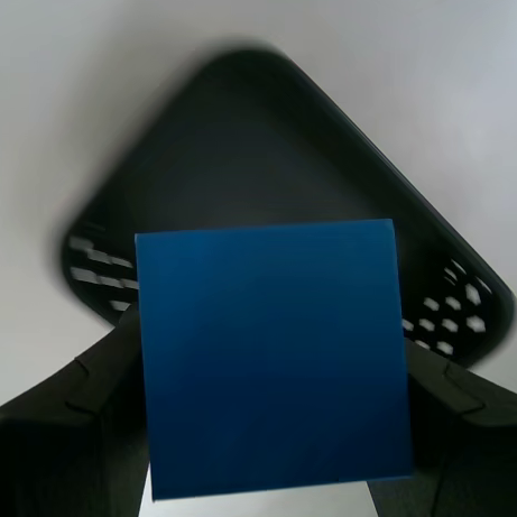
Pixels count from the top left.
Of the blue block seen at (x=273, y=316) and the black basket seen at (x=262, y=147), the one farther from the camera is the black basket.
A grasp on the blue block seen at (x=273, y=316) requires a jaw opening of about 4.1 centimetres.
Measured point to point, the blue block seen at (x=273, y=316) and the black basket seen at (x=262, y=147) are 17.9 centimetres apart.
